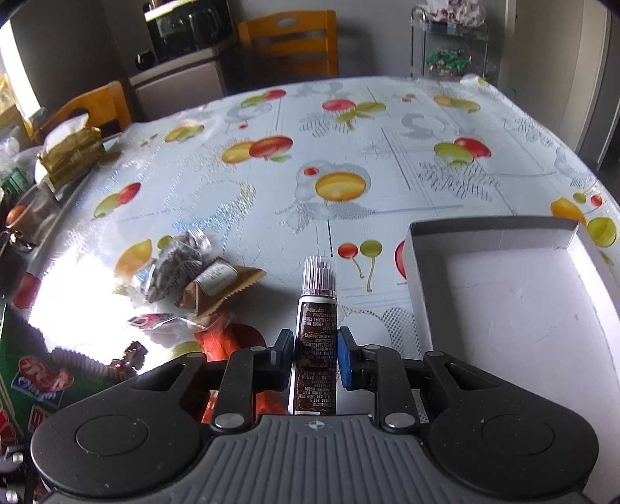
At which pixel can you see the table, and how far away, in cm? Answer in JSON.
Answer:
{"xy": [348, 155], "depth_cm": 33.8}

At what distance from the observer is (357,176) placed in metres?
0.31

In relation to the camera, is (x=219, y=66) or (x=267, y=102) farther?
(x=219, y=66)

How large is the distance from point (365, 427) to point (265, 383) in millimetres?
45

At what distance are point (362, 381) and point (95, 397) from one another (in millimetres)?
83

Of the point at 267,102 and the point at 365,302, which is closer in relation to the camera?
the point at 365,302

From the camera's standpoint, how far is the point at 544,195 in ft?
0.87

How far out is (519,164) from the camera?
303mm

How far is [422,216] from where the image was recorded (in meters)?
0.27

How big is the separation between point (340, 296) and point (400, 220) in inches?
3.90

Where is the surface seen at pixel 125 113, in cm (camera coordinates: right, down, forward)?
(-47.0, -37.4, 52.4)

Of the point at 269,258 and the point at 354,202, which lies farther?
the point at 354,202

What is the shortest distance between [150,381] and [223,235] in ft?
0.75

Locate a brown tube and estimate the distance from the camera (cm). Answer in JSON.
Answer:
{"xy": [316, 345], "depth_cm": 12.5}

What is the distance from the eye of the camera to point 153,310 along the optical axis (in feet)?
0.76

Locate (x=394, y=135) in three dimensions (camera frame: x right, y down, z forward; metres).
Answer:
(0.109, -0.180, 0.361)

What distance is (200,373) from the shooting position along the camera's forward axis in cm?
7.7

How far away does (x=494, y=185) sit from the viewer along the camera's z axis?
28.3 cm

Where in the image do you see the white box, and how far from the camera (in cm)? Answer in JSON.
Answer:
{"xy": [515, 287], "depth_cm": 20.0}

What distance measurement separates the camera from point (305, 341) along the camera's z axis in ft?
0.41
